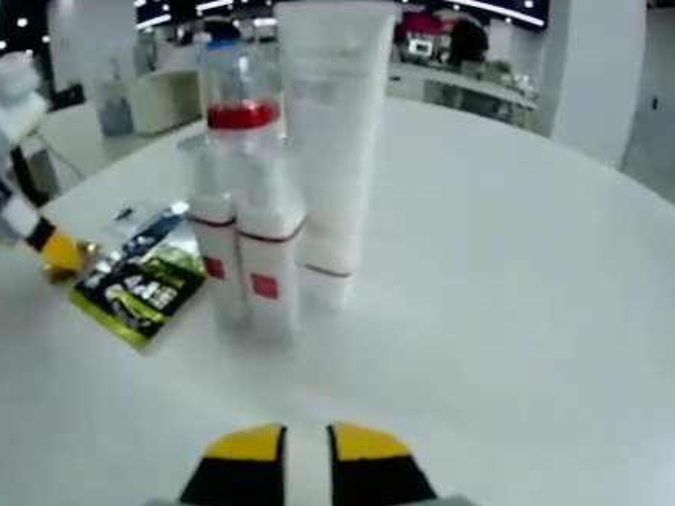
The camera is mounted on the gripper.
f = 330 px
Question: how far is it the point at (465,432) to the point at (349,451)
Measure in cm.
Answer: The distance from the point at (465,432) to the point at (349,451) is 10.8 cm.

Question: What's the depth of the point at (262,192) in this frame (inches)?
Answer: Measured from the camera, the point at (262,192) is 5.4 in away.

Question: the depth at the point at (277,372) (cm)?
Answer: The distance between the lens and the point at (277,372) is 18.4 cm.

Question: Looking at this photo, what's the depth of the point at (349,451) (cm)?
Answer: Looking through the camera, the point at (349,451) is about 8.6 cm away.

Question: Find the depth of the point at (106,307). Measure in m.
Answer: The point at (106,307) has a depth from the camera of 0.208 m.

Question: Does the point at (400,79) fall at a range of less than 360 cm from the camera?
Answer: Yes

